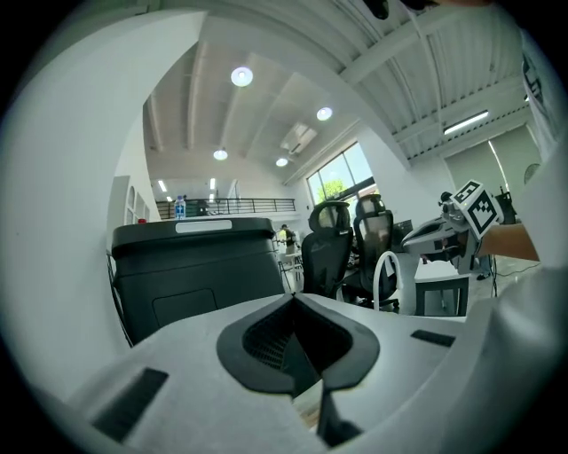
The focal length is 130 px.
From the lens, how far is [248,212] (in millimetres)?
5764

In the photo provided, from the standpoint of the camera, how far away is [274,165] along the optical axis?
254.88 inches

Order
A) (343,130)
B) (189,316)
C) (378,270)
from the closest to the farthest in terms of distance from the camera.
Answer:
(189,316) → (378,270) → (343,130)

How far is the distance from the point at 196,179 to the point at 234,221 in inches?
236.22

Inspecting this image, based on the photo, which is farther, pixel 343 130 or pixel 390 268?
pixel 343 130

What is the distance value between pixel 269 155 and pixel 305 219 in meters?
3.606

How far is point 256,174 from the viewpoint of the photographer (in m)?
6.036

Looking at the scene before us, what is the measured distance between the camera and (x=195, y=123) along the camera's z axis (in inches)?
140.11

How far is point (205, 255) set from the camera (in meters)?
0.313

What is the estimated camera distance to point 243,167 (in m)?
5.691

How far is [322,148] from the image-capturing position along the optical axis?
4.939 metres

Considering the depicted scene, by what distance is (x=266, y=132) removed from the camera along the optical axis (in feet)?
15.102

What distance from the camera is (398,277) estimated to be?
424 millimetres

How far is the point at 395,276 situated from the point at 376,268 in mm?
864

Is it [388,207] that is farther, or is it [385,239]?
[388,207]

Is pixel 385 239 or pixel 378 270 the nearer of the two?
pixel 378 270

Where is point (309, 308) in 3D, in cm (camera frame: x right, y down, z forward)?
(1.5, 5.4, 8.2)

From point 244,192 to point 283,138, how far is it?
2.886 m

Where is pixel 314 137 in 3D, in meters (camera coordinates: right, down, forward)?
(1.166, -3.919, 5.142)

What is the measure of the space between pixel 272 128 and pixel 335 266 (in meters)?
5.526

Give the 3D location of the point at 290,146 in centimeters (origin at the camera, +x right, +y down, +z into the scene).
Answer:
(12.1, -340.4, 512.1)

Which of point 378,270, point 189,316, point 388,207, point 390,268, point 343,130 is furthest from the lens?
point 343,130

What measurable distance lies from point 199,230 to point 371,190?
5178 mm
